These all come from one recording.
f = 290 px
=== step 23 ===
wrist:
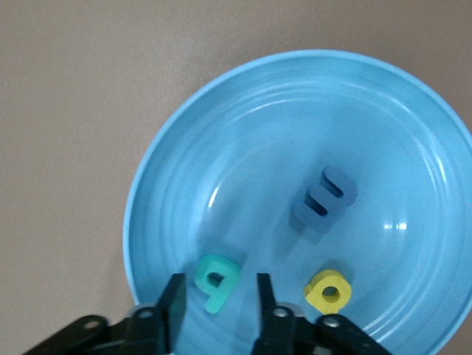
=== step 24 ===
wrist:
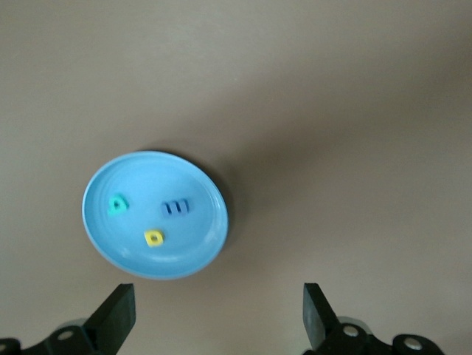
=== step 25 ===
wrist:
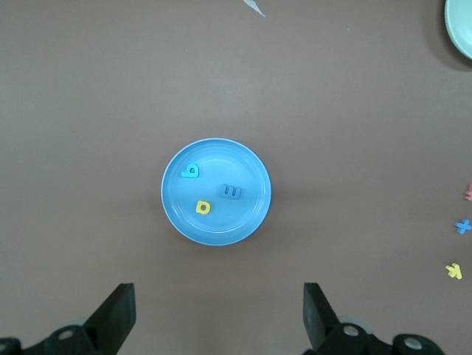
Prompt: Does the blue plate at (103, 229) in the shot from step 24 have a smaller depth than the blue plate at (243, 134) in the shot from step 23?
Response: No.

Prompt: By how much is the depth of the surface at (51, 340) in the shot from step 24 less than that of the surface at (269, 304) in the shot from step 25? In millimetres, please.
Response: 475 millimeters.

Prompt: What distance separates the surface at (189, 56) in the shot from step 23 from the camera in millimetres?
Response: 159 millimeters.

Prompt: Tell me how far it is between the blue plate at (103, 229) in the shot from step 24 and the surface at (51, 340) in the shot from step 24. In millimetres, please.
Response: 333 millimeters.

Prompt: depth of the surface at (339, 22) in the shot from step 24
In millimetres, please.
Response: 330 millimeters.

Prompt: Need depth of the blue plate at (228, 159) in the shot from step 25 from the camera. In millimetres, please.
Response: 524 millimeters.

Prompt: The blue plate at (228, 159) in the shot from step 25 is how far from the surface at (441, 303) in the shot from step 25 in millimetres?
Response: 531 millimeters.

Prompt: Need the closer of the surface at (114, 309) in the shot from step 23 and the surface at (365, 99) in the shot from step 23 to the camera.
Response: The surface at (365, 99) in the shot from step 23.

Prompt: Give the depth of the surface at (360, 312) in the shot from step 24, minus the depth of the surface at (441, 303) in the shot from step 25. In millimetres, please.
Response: -90 millimeters.

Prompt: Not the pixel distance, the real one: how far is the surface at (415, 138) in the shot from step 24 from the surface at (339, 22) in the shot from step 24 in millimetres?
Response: 185 millimeters.

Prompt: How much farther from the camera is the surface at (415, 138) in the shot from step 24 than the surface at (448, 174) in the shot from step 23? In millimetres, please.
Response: 226 millimeters.

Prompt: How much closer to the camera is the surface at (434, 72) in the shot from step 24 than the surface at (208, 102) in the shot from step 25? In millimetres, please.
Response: 159 millimeters.

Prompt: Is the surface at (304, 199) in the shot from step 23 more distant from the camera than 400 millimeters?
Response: No.

